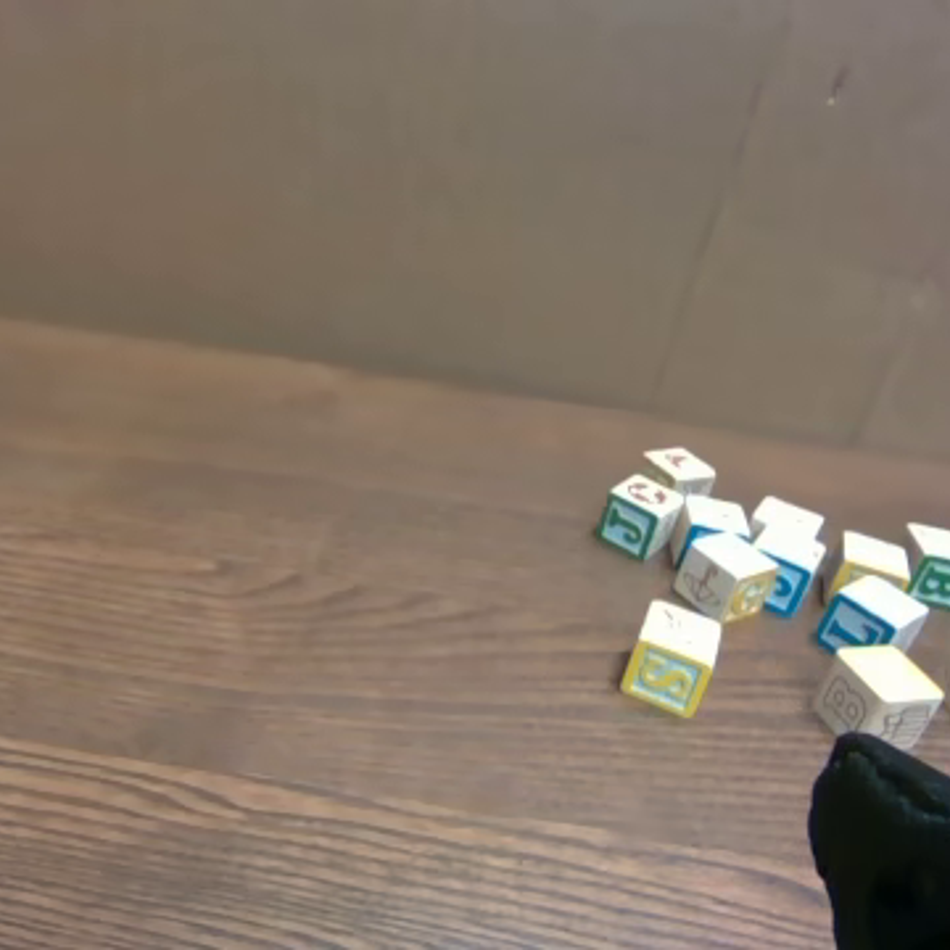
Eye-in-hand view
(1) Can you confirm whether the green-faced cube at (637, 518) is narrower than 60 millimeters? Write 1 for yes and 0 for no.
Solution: 1
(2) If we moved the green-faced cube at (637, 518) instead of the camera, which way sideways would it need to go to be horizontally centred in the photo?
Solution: left
